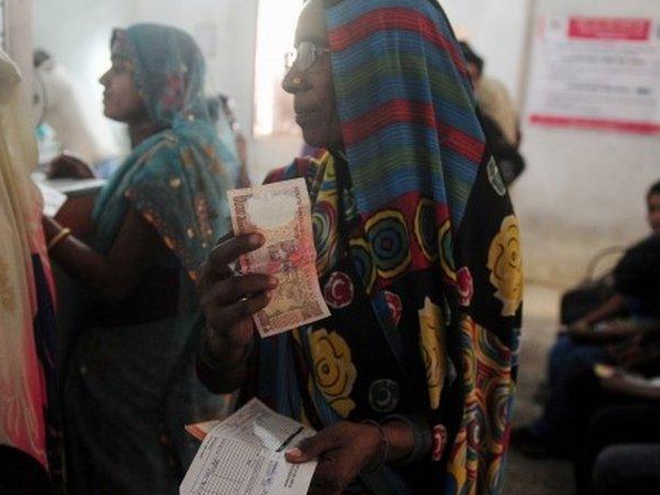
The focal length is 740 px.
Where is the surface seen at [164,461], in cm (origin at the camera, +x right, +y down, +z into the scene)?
(-46, 59, 202)

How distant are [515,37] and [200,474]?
5.49 meters

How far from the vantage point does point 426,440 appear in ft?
4.03

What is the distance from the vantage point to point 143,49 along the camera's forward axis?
81.7 inches

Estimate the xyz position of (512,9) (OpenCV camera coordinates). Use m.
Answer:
(1.42, -1.86, 5.92)

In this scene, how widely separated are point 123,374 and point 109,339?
104mm

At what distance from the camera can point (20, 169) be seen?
1413mm

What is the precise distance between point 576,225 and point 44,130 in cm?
421

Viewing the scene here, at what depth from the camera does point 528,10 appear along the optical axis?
5877 mm

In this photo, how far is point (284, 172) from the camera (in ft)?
4.92

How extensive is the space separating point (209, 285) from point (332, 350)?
25 centimetres

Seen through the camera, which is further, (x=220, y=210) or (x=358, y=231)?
(x=220, y=210)

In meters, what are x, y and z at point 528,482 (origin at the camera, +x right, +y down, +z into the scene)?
(0.90, 1.06, 3.44)

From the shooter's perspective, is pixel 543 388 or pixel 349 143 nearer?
pixel 349 143

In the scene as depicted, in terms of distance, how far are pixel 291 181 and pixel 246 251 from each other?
0.13 meters

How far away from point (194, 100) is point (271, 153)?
4.60 meters

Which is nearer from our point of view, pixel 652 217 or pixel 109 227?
pixel 109 227

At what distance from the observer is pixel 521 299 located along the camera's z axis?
131 centimetres

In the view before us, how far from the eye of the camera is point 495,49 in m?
6.01

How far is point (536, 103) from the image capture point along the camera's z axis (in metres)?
6.04

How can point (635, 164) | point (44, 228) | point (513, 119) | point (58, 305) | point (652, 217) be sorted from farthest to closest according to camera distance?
point (635, 164) → point (513, 119) → point (652, 217) → point (58, 305) → point (44, 228)

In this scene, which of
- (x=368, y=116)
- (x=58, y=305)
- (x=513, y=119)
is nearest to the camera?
(x=368, y=116)

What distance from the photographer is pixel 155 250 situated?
76.3 inches
